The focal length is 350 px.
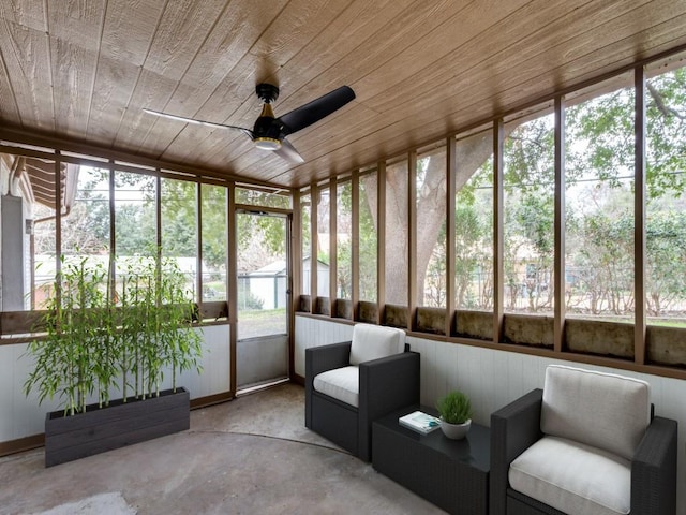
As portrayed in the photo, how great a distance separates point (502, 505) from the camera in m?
1.83

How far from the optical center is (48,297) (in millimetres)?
2992

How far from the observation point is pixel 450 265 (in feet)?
9.78

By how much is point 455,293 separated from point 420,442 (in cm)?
126

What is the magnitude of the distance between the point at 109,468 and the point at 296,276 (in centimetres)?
271

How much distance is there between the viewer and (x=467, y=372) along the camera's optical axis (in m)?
2.82

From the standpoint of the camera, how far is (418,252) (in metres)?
3.37

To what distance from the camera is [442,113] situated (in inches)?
104

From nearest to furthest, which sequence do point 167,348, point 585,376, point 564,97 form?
1. point 585,376
2. point 564,97
3. point 167,348

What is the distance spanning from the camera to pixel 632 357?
214cm

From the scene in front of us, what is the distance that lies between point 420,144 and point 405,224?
30.4 inches

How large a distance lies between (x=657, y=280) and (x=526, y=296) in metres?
0.76

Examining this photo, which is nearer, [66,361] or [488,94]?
[488,94]

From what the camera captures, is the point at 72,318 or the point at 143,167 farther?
the point at 143,167

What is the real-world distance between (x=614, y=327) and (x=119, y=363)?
3892 millimetres

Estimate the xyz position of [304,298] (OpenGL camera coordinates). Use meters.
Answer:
(-0.52, -0.56, -4.72)

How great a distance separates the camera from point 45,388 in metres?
2.81

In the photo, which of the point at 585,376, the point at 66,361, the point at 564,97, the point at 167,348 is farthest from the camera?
the point at 167,348

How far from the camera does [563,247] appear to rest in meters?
2.40

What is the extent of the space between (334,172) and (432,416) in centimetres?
275

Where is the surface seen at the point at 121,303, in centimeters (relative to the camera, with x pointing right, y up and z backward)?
(-202, -41, -318)

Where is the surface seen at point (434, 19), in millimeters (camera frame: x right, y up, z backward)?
(422, 1093, -1605)
